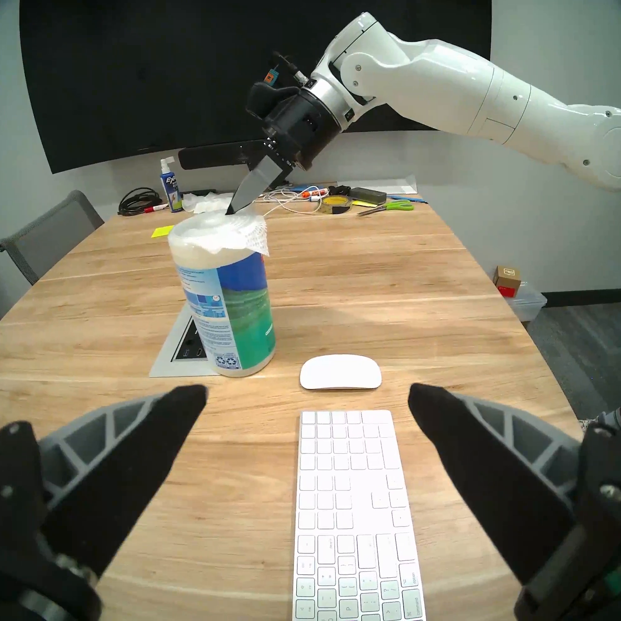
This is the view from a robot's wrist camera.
- Trimming the picture strip by strip from its bottom, does the disinfecting wipe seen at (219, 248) survive longer than the mouse?
- yes
- A bar sliding in from the left side of the image would reach which one last, the disinfecting wipe or the mouse?
- the mouse
